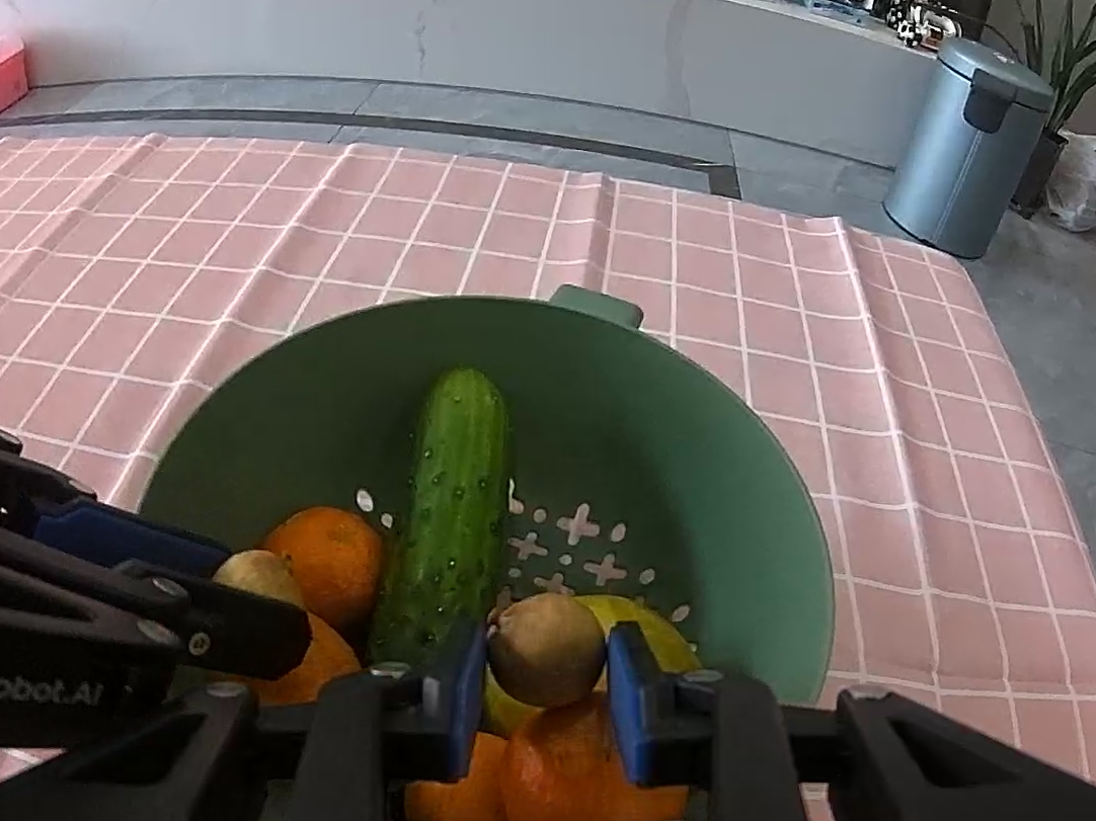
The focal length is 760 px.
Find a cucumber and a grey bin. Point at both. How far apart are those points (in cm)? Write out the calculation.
Cucumber: at (456, 505), depth ≈ 22.8 cm
Grey bin: at (962, 141), depth ≈ 112.5 cm
Difference in the image plane ≈ 96.4 cm
Depth difference = 112.5 - 22.8 = 89.7 cm
Straight-line distance = √(difference in the image plane² + depth difference²) = √(96.4² + 89.7²) = 131.7 cm
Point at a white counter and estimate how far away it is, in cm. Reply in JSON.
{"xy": [360, 19], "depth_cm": 139.0}
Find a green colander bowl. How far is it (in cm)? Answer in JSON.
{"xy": [724, 485], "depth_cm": 24.1}
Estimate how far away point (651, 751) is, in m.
0.09
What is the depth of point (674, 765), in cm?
9.3
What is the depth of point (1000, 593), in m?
0.29
